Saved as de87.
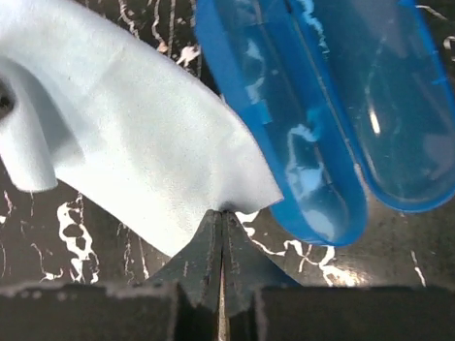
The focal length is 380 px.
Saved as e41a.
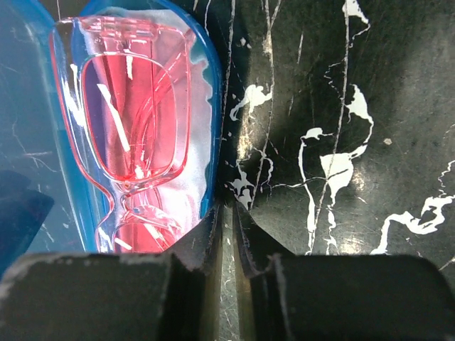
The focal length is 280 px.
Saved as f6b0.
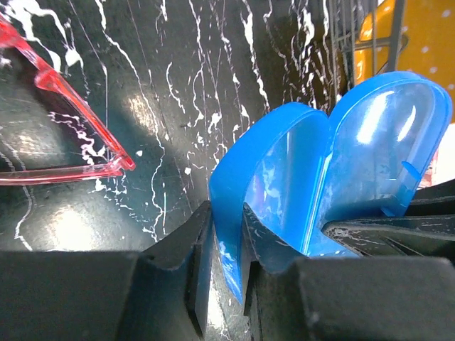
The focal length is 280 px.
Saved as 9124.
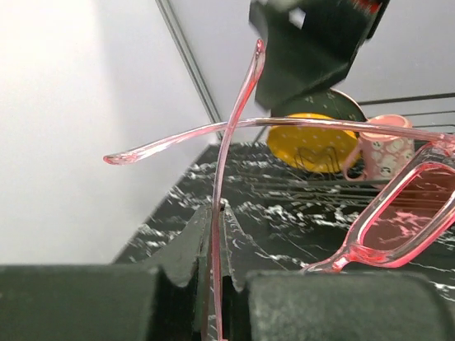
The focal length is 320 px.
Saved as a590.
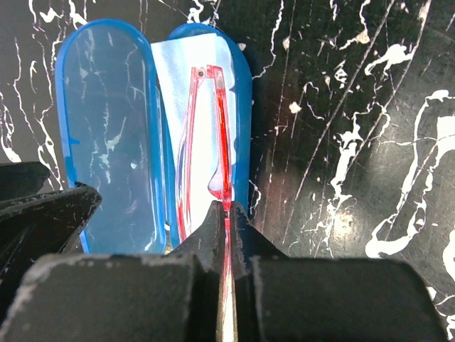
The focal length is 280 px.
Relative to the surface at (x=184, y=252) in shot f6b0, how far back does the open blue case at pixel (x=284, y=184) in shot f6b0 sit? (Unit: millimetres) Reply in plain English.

The range offset of the open blue case at pixel (x=284, y=184) in shot f6b0 beyond the surface at (x=184, y=252) in shot f6b0 is 100 mm.

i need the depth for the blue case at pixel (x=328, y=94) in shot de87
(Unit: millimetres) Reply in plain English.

Measured from the camera, the blue case at pixel (x=328, y=94) in shot de87 is 227 mm away.

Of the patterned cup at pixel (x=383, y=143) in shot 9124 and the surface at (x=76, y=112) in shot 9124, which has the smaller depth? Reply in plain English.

Between the patterned cup at pixel (x=383, y=143) in shot 9124 and the surface at (x=76, y=112) in shot 9124, the one that comes first in depth is the patterned cup at pixel (x=383, y=143) in shot 9124.

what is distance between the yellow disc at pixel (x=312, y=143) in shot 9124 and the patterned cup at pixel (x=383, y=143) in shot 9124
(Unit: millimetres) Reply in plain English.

Measured point to point, the yellow disc at pixel (x=312, y=143) in shot 9124 and the patterned cup at pixel (x=383, y=143) in shot 9124 are 159 mm apart.

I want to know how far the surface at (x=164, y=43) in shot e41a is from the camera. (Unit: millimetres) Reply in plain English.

The surface at (x=164, y=43) in shot e41a has a depth from the camera of 103 mm.

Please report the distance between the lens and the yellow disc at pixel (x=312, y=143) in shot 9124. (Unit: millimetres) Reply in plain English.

Looking through the camera, the yellow disc at pixel (x=312, y=143) in shot 9124 is about 696 mm away.

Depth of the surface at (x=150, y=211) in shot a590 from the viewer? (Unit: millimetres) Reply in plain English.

In camera coordinates, the surface at (x=150, y=211) in shot a590 has a depth of 235 mm.

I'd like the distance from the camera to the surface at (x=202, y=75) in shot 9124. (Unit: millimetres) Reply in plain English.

Along the camera's viewing axis, the surface at (x=202, y=75) in shot 9124 is 1001 mm out.

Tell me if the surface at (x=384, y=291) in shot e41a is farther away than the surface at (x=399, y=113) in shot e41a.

No.

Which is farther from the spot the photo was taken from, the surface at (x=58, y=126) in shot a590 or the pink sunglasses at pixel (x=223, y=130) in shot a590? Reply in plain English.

When the surface at (x=58, y=126) in shot a590 and the pink sunglasses at pixel (x=223, y=130) in shot a590 are compared by camera distance, the farther is the surface at (x=58, y=126) in shot a590.

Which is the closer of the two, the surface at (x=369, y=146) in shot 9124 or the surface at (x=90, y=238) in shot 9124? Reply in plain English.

Between the surface at (x=369, y=146) in shot 9124 and the surface at (x=90, y=238) in shot 9124, the one more in the foreground is the surface at (x=369, y=146) in shot 9124.

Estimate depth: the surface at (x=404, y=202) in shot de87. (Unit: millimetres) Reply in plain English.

In camera coordinates, the surface at (x=404, y=202) in shot de87 has a depth of 221 mm.

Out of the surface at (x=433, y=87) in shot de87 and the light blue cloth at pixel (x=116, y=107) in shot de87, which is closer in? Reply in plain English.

Measured from the camera, the closer of the surface at (x=433, y=87) in shot de87 and the light blue cloth at pixel (x=116, y=107) in shot de87 is the light blue cloth at pixel (x=116, y=107) in shot de87.

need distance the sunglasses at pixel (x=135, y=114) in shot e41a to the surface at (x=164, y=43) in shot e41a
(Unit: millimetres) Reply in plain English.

A string stretched from the sunglasses at pixel (x=135, y=114) in shot e41a to the surface at (x=164, y=43) in shot e41a would measure 30 mm.

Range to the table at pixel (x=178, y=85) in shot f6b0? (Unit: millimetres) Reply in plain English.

The table at pixel (x=178, y=85) in shot f6b0 sits 223 mm from the camera.

